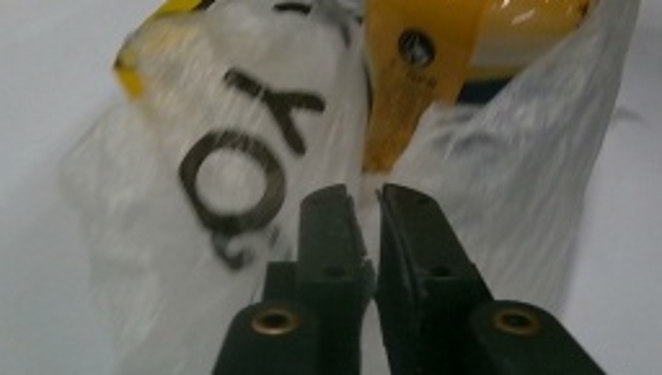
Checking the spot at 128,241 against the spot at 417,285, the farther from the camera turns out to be the spot at 128,241.
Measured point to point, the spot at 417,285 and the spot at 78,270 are 0.18 metres apart.
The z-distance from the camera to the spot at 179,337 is 0.20 metres.
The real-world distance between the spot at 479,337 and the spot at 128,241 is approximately 0.18 metres.
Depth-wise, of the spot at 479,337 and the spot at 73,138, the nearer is the spot at 479,337.
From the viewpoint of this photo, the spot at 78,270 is 0.22 metres away.
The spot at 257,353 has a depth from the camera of 0.06 metres.
